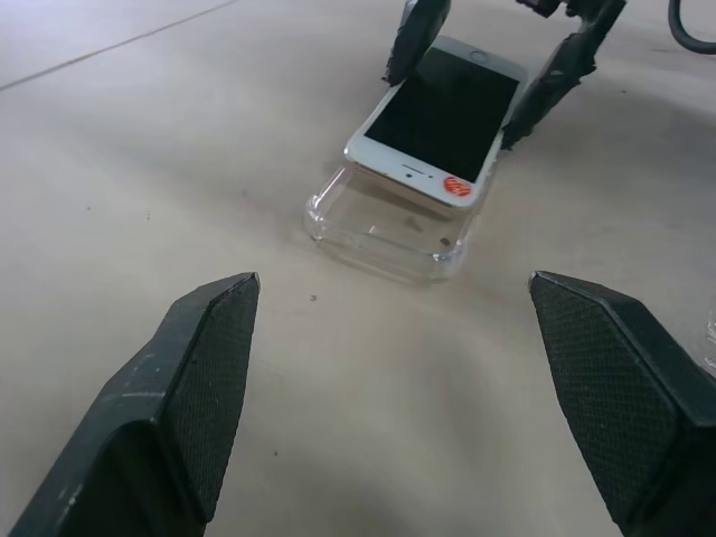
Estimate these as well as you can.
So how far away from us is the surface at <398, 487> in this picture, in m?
Estimated at 0.105 m.
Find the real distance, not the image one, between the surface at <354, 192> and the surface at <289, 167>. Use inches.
It's about 1.2 in.
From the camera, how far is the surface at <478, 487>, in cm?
It's about 10.4 cm away.
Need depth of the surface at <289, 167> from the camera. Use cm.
About 18.3 cm from the camera.
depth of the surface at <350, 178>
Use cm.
18.4 cm.
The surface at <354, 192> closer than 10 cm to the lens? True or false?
false
